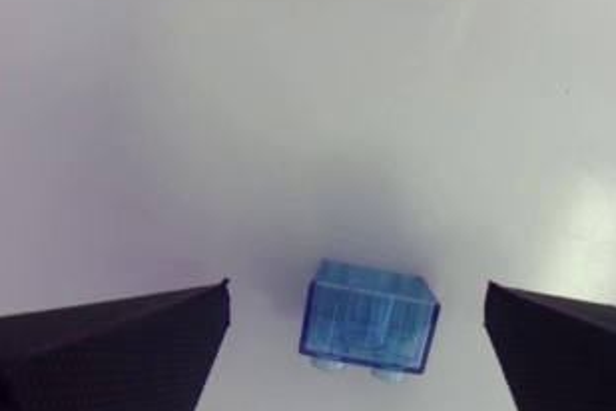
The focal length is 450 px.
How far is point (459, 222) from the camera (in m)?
0.135
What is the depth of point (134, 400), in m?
0.063
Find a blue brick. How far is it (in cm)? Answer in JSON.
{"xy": [371, 322], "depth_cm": 10.5}
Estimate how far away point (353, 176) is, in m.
0.135
